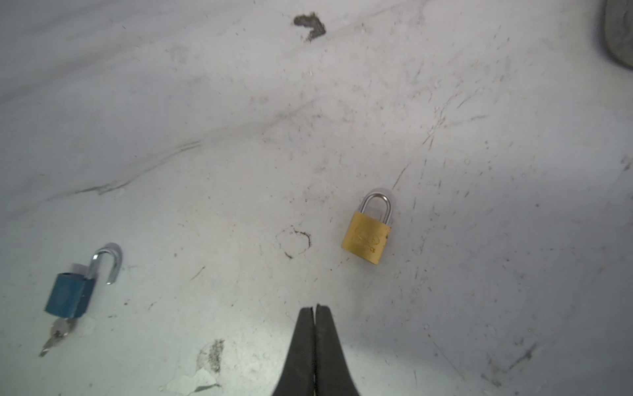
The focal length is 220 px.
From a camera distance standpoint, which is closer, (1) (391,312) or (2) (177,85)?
(1) (391,312)

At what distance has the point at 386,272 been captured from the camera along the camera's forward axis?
0.469ft

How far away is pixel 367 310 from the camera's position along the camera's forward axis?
140 mm

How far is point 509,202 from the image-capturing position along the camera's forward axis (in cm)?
14.2

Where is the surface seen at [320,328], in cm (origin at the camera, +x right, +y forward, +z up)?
(0.3, 7.8, -4.5)

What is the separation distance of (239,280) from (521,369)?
17.4 cm

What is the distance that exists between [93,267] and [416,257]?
0.777ft

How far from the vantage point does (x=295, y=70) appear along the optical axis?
183 mm

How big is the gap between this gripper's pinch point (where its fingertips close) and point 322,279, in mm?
53

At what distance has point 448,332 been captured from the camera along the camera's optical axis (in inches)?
5.20

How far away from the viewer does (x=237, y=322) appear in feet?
0.487

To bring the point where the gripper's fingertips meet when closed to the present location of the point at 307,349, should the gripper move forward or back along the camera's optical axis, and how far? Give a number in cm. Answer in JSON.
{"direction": "back", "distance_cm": 2.5}

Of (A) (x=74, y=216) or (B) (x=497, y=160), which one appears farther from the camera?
(A) (x=74, y=216)

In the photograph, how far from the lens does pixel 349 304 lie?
142 mm

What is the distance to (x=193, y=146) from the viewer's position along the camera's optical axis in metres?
0.181

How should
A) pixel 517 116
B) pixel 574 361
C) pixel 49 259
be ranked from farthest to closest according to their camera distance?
pixel 49 259
pixel 517 116
pixel 574 361

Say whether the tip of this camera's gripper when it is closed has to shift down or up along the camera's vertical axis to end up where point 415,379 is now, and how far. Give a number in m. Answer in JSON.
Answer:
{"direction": "down", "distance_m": 0.052}

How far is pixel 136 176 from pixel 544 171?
0.297 m

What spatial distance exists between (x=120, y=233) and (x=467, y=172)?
10.18 inches

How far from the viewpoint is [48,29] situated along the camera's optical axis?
9.14 inches

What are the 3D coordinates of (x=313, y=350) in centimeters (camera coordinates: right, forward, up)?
(0.0, 7.1, -4.7)

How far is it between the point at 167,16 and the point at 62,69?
11.5 cm

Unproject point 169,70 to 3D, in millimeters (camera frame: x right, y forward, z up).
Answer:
(-129, 200, 103)

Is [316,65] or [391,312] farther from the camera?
[316,65]

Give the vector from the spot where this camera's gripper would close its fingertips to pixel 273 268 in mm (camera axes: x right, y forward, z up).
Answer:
(-26, 58, 1)

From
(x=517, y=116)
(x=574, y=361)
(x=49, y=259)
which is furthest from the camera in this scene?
(x=49, y=259)
